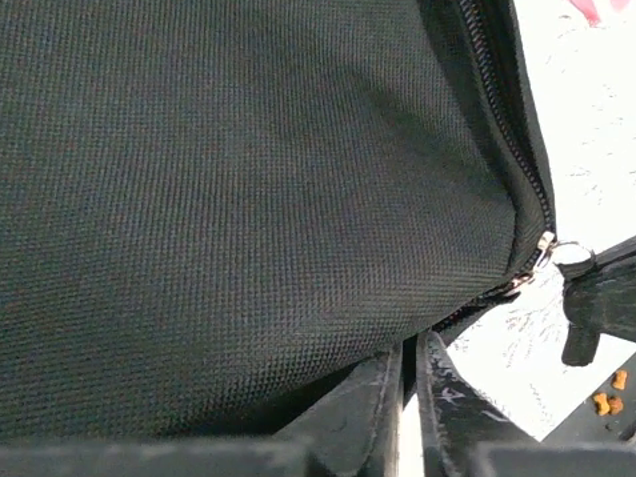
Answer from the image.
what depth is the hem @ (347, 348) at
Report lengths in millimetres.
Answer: 120 millimetres
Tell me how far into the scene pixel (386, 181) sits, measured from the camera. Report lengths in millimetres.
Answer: 141 millimetres
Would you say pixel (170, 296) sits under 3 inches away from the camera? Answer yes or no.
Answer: no
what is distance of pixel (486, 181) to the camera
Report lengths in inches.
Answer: 5.8 inches
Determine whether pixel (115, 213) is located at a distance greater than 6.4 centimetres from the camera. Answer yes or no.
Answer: yes
